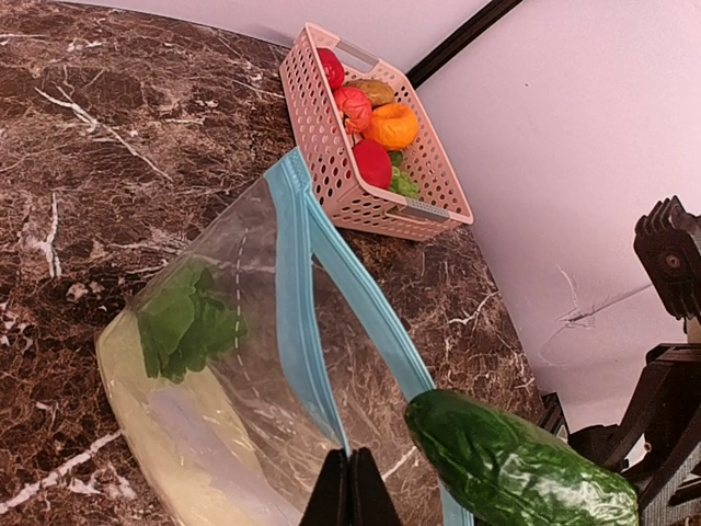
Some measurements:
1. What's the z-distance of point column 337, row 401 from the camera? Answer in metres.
Roughly 0.315 metres.
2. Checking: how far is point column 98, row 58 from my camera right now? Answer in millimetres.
Roughly 296 millimetres.
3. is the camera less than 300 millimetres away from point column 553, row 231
No.
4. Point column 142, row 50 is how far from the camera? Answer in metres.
Roughly 0.339 metres.
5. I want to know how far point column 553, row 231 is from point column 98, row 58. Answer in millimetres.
Roughly 733 millimetres.
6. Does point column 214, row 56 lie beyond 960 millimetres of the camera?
No.
